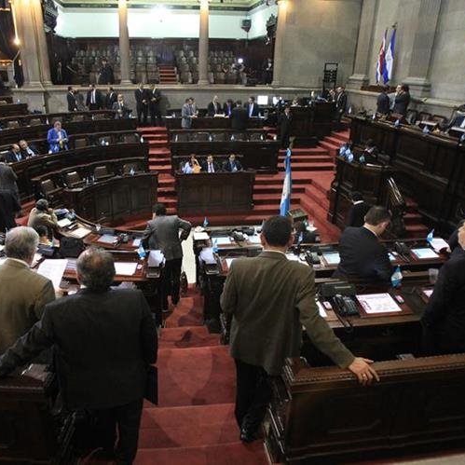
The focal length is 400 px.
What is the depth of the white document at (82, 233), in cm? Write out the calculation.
Edge pixels: (73, 236), (88, 228)
Physical size ≈ 24.3 cm
Size in pixels = √((88 - 73)² + (236 - 228)²) = 17 px
Distance = focal length · physical size / size in pixels = 400 · 24.3 / 17 = 571.8 cm
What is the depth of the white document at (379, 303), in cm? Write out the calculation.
Edge pixels: (356, 296), (402, 310)
Physical size ≈ 39.1 cm
Size in pixels = √((402 - 356)² + (310 - 296)²) = 48 px
Distance = focal length · physical size / size in pixels = 400 · 39.1 / 48 = 325.8 cm
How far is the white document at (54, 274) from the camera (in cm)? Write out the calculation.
Edge pixels: (55, 259), (55, 290)
Physical size ≈ 22.1 cm
Size in pixels = 290 - 259 = 31 px
Distance = focal length · physical size / size in pixels = 400 · 22.1 / 31 = 285.2 cm
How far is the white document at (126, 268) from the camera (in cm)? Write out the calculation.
Edge pixels: (114, 264), (138, 264)
Physical size ≈ 27.4 cm
Size in pixels = 138 - 114 = 24 px
Distance = focal length · physical size / size in pixels = 400 · 27.4 / 24 = 456.7 cm
